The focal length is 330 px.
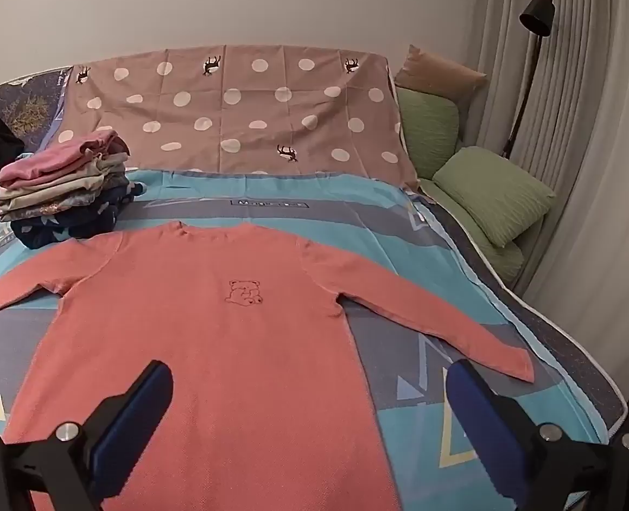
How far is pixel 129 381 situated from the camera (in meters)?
0.276

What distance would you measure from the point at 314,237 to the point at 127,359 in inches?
15.03

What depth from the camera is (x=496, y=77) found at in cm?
125.6

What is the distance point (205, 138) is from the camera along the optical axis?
1057 mm

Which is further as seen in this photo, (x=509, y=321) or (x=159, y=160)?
(x=159, y=160)

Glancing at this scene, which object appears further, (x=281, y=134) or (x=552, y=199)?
(x=281, y=134)

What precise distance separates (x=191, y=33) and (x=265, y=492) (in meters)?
1.564

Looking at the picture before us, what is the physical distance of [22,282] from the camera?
0.352 m

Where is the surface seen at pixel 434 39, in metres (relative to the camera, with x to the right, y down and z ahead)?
(0.628, -1.131, 1.399)

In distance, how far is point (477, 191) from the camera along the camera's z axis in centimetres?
112.5

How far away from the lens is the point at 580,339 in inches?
35.96

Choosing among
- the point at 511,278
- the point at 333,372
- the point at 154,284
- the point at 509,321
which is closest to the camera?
the point at 333,372

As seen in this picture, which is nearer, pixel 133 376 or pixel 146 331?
pixel 133 376

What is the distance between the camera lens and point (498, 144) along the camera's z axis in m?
1.340

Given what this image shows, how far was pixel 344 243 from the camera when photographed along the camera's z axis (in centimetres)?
59.6

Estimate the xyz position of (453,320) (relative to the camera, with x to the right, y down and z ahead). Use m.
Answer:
(0.214, 0.098, 0.478)

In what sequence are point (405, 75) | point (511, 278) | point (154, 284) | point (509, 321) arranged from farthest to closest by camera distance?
point (405, 75) > point (511, 278) > point (509, 321) > point (154, 284)

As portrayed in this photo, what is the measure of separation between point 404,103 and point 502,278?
860mm

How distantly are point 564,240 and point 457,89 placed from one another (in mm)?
860

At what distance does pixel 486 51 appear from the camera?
4.246 ft

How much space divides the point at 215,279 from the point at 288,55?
120.6cm

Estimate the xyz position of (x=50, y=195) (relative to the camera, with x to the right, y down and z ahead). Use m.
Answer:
(-0.413, -0.099, 0.400)

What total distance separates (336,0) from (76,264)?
150.8 cm
